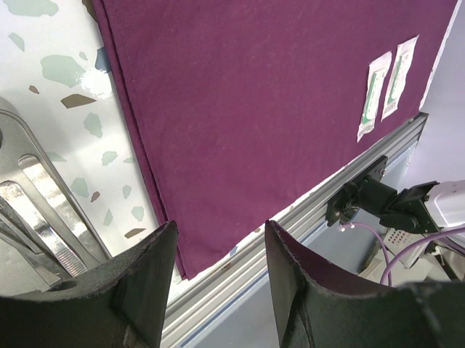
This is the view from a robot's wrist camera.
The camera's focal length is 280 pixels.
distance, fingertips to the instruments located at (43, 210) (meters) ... 0.119
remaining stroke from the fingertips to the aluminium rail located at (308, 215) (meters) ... 0.187
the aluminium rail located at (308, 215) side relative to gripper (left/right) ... right
